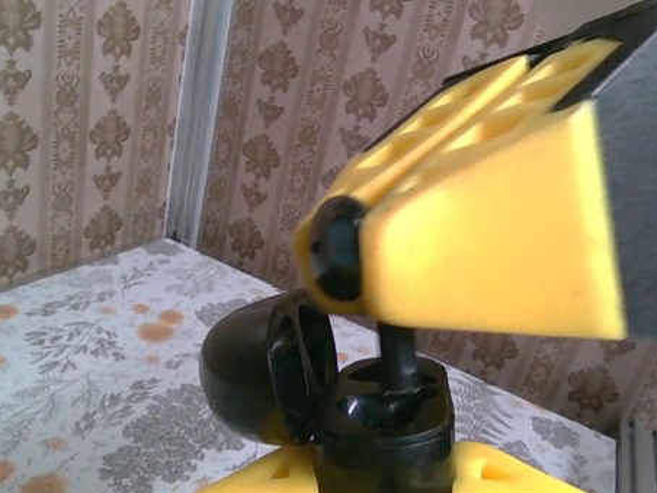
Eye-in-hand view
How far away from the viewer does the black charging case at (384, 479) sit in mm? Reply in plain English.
The camera is 70mm from the black charging case at (384, 479).

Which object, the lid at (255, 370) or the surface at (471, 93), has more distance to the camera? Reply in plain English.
The surface at (471, 93) is farther.

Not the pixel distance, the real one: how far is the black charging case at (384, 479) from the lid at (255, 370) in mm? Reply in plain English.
Approximately 22mm.

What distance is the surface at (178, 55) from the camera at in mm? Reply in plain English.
841mm.

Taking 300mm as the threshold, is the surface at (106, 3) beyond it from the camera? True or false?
True.

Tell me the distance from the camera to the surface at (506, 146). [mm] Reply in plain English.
It's roughly 76mm from the lens.

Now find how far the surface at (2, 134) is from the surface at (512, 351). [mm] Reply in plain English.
I get 678mm.

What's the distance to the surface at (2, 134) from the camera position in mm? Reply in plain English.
656mm.

